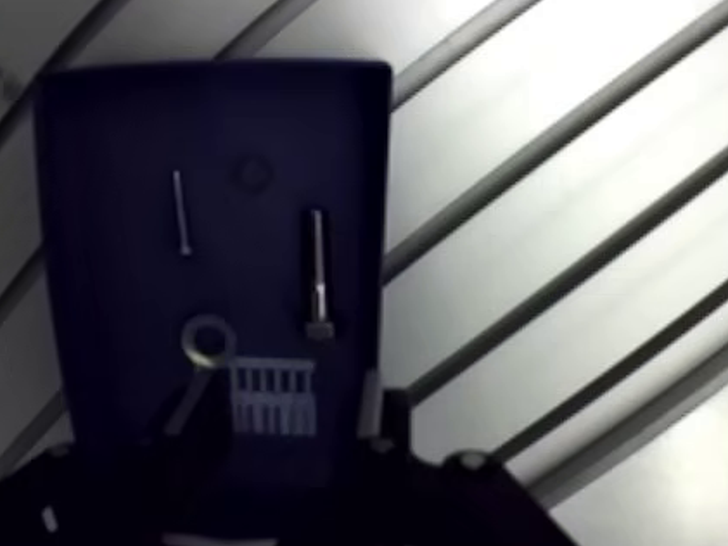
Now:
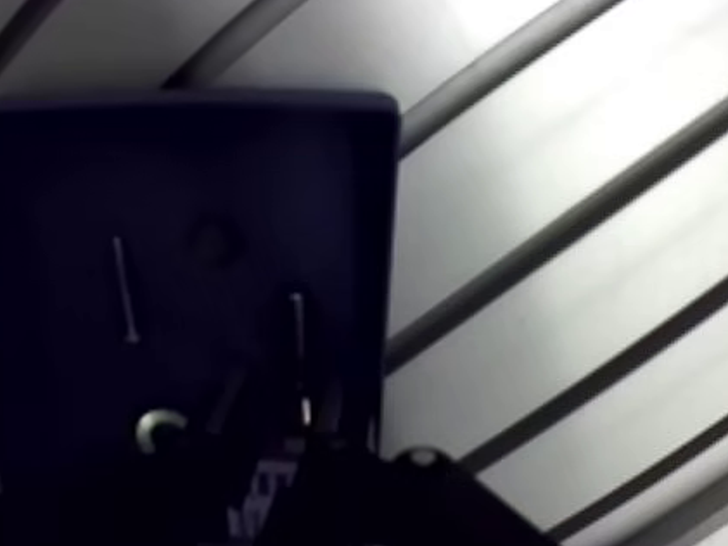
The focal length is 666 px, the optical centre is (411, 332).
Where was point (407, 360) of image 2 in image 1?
[400, 272]
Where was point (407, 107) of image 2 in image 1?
[398, 71]
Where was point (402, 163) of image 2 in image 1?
[393, 114]
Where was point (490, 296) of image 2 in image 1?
[464, 219]
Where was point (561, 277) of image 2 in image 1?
[520, 201]
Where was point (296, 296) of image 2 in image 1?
[316, 214]
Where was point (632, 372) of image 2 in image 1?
[582, 283]
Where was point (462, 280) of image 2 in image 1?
[442, 204]
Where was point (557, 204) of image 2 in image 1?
[512, 144]
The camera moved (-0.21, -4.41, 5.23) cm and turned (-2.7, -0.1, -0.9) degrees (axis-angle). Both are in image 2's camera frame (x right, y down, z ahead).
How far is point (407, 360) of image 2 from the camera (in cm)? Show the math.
In image 1: (400, 272)
Lens distortion: small
Without the rotation = (400, 272) rotated by (2.7, 0.1, 0.9) degrees = (402, 240)
Shift in y = 240 − 360 = -120 px
Pixels from centre = 240 − 332 = -92 px
Depth = (focal length × move down − pixels from centre × move ahead) / shift = (666 × (-4.41) − (-92) × 5.23) / (-120) = (-2937.06 − (-481.16)) / (-120) = -2455.9 / (-120) = 20.5 cm
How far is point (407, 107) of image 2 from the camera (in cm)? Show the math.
In image 1: (398, 71)
Lens distortion: too large to triangulate
Depth by eye ≈ 16.9 cm
